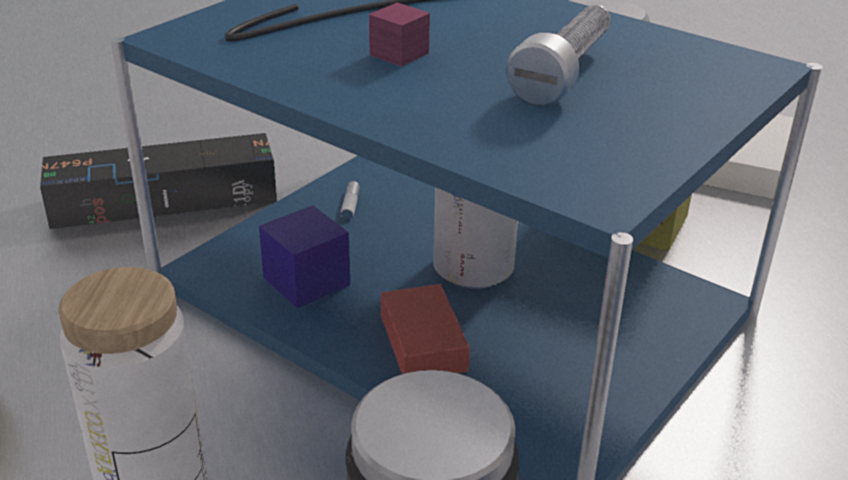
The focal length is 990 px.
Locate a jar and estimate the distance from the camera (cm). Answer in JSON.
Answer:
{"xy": [131, 376], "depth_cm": 49.4}

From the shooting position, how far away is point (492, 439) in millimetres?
430

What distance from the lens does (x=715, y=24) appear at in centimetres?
120.3

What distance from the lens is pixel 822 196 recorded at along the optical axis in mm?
870

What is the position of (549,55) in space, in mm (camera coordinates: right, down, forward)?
(69, -101, 545)

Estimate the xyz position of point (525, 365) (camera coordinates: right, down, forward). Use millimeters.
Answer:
(67, 83, 657)

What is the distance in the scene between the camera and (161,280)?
0.515m

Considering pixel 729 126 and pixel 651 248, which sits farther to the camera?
pixel 651 248

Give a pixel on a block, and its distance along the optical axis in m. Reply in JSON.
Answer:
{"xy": [424, 330], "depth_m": 0.651}

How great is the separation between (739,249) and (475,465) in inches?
17.93

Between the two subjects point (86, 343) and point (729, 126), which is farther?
point (729, 126)

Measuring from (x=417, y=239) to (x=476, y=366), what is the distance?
155mm

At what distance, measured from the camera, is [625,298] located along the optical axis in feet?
2.362

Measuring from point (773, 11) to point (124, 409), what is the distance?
101.4 centimetres

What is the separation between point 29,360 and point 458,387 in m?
0.356

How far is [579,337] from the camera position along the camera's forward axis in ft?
2.238

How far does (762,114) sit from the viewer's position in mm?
566

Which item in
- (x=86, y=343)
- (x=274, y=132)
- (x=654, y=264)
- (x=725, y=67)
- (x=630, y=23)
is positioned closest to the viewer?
(x=86, y=343)

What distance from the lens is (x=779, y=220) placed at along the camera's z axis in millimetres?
679
